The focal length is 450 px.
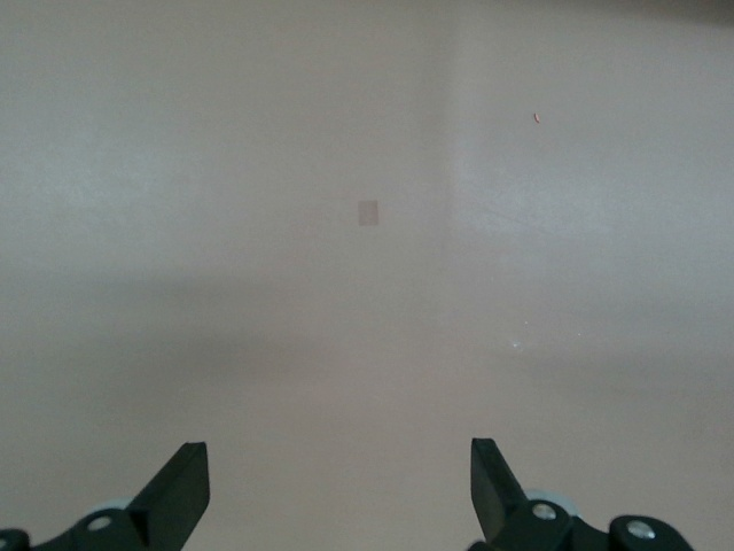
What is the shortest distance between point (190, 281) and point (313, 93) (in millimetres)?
267

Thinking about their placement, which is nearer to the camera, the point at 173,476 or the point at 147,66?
the point at 173,476

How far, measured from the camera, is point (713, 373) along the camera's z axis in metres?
0.570

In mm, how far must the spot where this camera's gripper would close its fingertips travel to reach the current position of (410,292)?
389

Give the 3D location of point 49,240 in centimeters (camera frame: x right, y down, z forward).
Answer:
(-38.3, -4.8, 52.6)

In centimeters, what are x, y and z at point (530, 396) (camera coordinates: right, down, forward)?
(20.4, 14.8, 56.6)

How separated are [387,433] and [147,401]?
304mm

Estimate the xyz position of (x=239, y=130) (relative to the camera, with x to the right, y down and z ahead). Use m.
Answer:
(-0.154, -0.175, 0.518)

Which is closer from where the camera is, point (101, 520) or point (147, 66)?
point (101, 520)

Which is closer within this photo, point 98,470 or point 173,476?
point 173,476

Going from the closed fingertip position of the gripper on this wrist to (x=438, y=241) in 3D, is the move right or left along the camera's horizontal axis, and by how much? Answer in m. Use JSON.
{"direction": "right", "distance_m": 0.093}

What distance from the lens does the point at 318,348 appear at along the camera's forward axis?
21.70 inches

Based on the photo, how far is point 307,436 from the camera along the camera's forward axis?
1.851 feet

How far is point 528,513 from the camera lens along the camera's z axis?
0.103 m

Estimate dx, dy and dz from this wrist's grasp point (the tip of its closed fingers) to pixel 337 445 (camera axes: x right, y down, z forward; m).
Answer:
(-0.032, 0.149, 0.402)

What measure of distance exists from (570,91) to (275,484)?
0.608m

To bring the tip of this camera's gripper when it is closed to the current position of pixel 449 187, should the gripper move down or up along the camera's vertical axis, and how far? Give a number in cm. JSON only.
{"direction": "up", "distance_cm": 17.3}

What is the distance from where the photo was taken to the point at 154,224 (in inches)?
20.78

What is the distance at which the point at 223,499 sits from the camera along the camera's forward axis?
571mm

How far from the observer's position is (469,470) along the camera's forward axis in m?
0.575

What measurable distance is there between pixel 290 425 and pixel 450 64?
0.478 metres

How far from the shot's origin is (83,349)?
0.543 m

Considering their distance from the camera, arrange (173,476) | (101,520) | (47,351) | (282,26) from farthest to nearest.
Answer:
(47,351) → (282,26) → (173,476) → (101,520)

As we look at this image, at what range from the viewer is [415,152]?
526mm

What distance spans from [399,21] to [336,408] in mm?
468

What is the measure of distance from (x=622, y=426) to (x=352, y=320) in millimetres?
378

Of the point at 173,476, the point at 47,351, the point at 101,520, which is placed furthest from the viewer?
the point at 47,351
